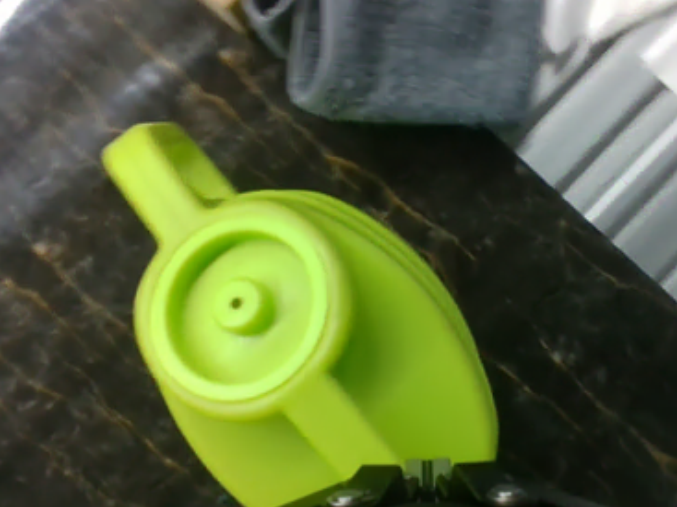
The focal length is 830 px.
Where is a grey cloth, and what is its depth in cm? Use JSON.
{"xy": [393, 4], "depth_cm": 42.2}
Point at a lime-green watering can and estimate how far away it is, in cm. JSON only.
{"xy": [308, 345], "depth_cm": 29.8}
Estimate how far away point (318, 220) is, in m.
0.326
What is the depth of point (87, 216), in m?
0.460
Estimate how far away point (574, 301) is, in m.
0.479
